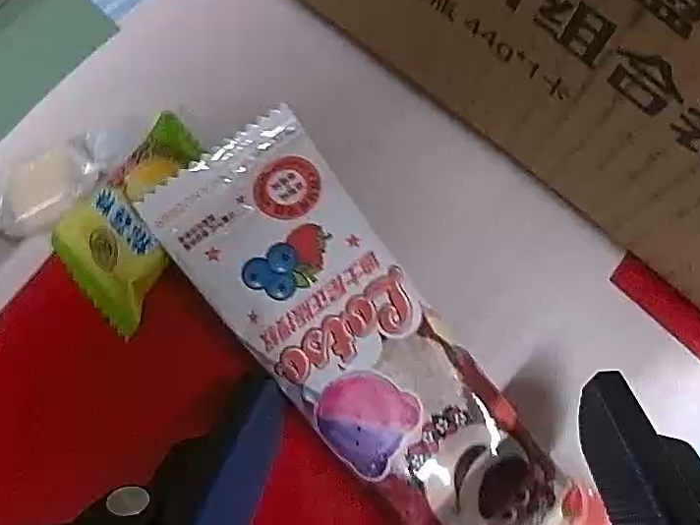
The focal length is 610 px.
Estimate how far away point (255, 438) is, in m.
0.100
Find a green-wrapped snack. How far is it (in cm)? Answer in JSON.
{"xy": [102, 240], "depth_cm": 11.8}
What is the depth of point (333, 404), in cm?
11.1
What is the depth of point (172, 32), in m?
0.148
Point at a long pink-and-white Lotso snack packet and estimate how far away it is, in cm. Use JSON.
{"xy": [261, 222], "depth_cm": 11.8}
